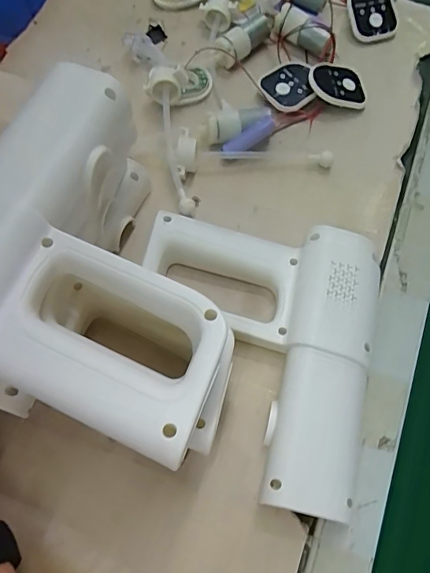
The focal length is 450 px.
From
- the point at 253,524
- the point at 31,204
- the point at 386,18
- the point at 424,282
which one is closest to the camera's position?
the point at 31,204

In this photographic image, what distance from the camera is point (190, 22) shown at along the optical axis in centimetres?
47.6

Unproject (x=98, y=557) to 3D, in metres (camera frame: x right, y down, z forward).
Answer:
(-0.075, 0.175, 0.273)

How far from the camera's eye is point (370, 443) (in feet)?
1.020

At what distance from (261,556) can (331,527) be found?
1.96 inches

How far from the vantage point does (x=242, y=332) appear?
1.074ft

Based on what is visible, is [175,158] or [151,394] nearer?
[151,394]

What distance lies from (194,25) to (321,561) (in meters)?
0.494

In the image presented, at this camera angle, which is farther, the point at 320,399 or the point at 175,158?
the point at 175,158

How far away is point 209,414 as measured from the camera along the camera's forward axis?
10.67 inches

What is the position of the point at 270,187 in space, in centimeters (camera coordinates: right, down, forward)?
(4.8, -8.5, 39.7)

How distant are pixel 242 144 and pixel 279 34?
0.138 meters

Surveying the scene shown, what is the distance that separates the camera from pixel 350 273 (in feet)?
1.070

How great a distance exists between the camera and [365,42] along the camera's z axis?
1.554 feet

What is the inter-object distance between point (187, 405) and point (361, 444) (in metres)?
0.161

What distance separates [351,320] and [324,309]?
0.021 m

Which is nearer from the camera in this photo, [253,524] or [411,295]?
[253,524]

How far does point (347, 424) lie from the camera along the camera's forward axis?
0.315 metres

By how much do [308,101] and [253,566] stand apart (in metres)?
0.389

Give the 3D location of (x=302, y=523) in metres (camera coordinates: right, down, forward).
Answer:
(0.058, 0.157, 0.282)

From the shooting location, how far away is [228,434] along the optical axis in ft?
1.042

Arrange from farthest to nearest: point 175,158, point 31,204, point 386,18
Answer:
point 386,18
point 175,158
point 31,204

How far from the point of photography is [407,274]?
1.173 ft
